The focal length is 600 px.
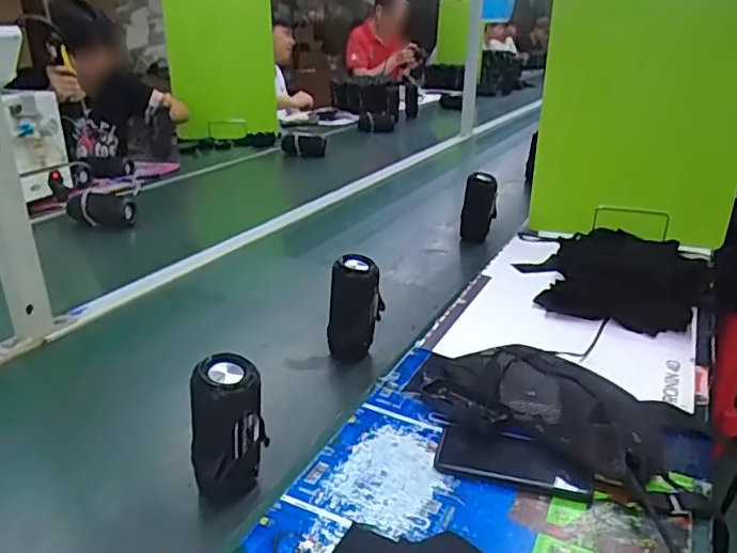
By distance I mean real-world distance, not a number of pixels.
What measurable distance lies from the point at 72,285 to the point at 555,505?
117.2 cm

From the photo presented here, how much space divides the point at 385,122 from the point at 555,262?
126.6 centimetres

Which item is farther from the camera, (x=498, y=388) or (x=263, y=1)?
(x=263, y=1)

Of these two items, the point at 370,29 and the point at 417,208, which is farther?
the point at 370,29

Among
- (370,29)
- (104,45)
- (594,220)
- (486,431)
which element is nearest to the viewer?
(486,431)

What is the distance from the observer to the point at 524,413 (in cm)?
70.2

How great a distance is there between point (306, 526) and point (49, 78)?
53.41 inches

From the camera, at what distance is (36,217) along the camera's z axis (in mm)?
1332

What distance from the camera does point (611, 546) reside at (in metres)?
0.55

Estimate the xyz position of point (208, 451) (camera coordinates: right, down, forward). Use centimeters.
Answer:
(-15.8, 17.3, 60.0)

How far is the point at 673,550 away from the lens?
54.5 cm

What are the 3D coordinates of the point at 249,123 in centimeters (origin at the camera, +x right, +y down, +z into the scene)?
(-39.9, -51.4, 202.7)

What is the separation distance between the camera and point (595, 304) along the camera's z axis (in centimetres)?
97.1

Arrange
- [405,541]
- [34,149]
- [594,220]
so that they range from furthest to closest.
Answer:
1. [34,149]
2. [594,220]
3. [405,541]

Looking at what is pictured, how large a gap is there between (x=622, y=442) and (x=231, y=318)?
66.8 centimetres

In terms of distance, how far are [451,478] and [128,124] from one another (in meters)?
1.52

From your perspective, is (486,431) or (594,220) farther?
(594,220)

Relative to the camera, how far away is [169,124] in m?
1.60

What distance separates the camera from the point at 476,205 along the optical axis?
4.068 ft

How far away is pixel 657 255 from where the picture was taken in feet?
3.40

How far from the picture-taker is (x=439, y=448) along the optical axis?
0.66 m

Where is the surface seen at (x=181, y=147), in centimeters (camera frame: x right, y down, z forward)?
(-58.6, -40.2, 189.0)

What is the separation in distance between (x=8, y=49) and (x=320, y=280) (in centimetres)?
78.5
